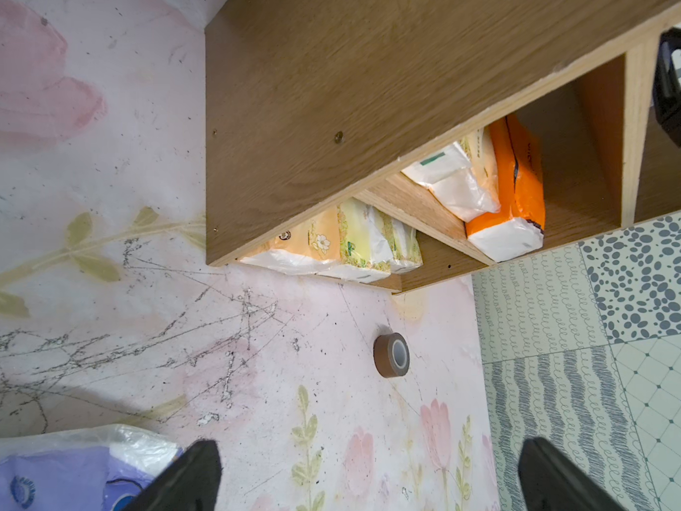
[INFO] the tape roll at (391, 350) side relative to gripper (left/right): Right.
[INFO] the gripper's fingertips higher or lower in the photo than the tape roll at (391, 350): Lower.
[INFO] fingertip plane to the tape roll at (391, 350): 30 cm.
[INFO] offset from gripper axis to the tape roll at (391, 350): Right: 3 cm, down: 21 cm.
